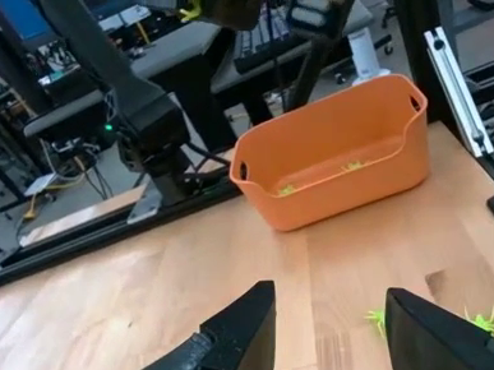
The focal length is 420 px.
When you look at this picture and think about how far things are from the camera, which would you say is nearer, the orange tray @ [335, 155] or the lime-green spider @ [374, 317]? The lime-green spider
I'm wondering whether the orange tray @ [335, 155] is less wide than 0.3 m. Yes
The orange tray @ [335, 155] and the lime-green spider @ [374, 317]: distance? 26 cm
